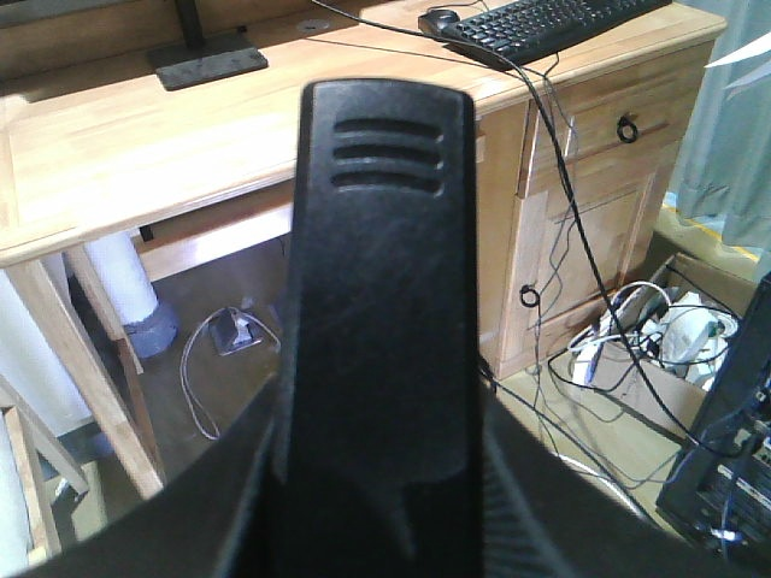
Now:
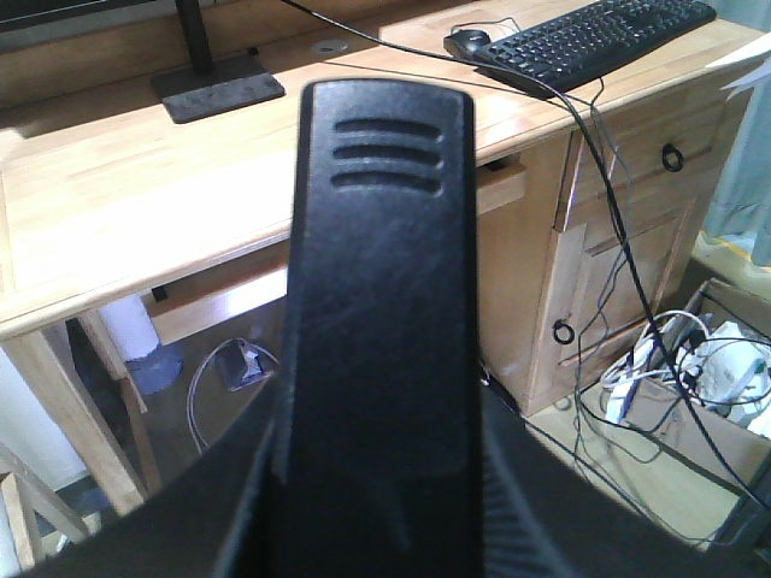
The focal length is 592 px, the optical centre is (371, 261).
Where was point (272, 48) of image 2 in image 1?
[260, 27]
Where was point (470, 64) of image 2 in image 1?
[439, 40]
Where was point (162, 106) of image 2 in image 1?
[155, 76]
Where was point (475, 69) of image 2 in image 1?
[444, 45]
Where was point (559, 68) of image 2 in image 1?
[518, 43]
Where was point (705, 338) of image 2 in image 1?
[667, 308]
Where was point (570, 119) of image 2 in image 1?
[524, 89]
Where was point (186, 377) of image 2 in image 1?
[180, 342]
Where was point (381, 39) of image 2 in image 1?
[362, 18]
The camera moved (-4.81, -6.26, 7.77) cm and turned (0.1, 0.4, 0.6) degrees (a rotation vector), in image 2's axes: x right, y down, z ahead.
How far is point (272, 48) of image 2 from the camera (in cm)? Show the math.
In image 1: (260, 27)
Lens distortion: small
Without the rotation = (260, 27) rotated by (-0.1, -0.4, -0.6) degrees = (253, 29)
Disparity in x = 253 - 272 = -19 px
Pixels from centre = 253 - 371 = -118 px
Depth = (focal length × move right - pixels from centre × move ahead) / disparity = (592 × (-4.81) - (-118) × 7.77) / (-19) = (-2847.52 - (-916.86)) / (-19) = -1930.66 / (-19) = 101.6 cm
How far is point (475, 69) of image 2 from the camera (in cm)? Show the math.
In image 1: (444, 45)
Lens distortion: small
Without the rotation = (444, 45) rotated by (-0.1, -0.4, -0.6) degrees = (438, 46)
Disparity in x = 438 - 475 = -37 px
Pixels from centre = 438 - 371 = 67 px
Depth = (focal length × move right - pixels from centre × move ahead) / disparity = (592 × (-4.81) - 67 × 7.77) / (-37) = (-2847.52 - 520.59) / (-37) = -3368.11 / (-37) = 91.0 cm
